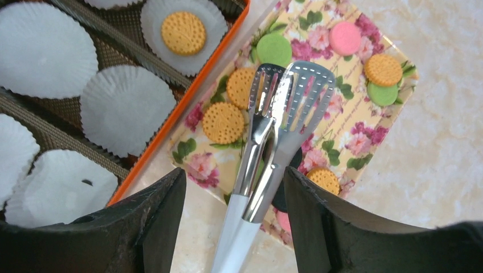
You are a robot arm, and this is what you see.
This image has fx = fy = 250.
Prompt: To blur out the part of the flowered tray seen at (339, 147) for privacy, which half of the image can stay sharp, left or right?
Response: left

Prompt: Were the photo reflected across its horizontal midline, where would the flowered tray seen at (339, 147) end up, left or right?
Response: right

